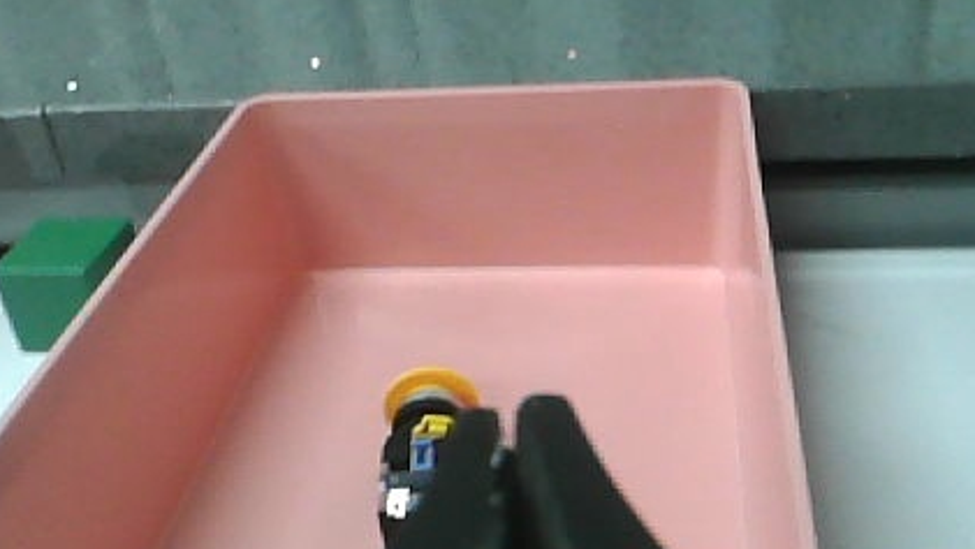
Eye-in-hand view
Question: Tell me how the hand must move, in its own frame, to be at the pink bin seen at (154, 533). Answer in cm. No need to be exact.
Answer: You'd move 13 centimetres to the left, 20 centimetres down and 25 centimetres forward.

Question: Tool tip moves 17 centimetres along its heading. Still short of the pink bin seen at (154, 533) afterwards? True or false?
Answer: True

